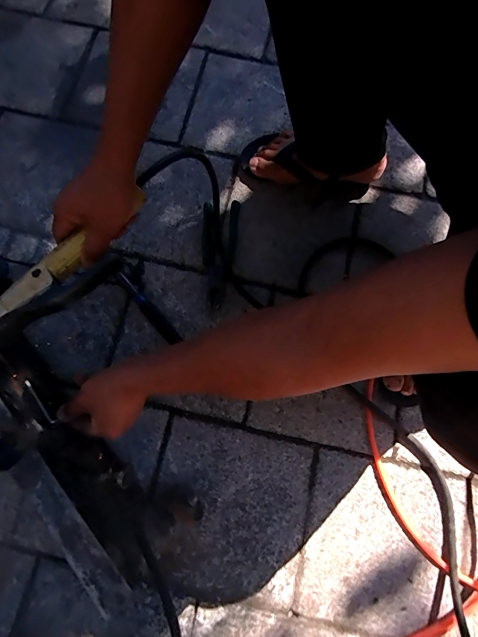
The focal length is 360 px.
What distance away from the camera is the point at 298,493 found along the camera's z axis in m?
0.578

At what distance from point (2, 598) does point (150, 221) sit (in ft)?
2.126

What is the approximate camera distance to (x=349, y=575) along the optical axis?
545mm

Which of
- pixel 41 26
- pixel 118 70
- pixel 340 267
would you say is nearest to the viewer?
pixel 118 70

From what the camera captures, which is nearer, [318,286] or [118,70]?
[118,70]

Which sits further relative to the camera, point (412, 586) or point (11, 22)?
point (11, 22)

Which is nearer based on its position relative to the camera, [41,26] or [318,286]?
[318,286]

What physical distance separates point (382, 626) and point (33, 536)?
543 mm

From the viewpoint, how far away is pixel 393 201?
70.1cm

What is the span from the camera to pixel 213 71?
758 millimetres

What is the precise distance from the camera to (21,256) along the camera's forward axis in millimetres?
661

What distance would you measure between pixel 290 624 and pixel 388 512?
8.67 inches

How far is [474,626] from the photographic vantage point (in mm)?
528

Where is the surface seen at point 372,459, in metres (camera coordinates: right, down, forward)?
(0.219, 0.231, 0.586)

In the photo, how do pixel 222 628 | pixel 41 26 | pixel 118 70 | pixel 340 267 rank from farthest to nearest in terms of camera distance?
pixel 41 26, pixel 340 267, pixel 222 628, pixel 118 70

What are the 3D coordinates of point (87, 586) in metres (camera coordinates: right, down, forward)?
(-0.161, 0.286, 0.380)

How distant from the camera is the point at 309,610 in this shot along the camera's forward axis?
53.4 cm

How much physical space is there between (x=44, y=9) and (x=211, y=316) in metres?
0.792

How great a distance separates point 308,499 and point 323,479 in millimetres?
39

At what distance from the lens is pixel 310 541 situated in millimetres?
559

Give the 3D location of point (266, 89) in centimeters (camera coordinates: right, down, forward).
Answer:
(5.8, -47.9, 74.8)

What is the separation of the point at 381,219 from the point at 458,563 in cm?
58.8

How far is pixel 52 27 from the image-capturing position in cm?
77.6
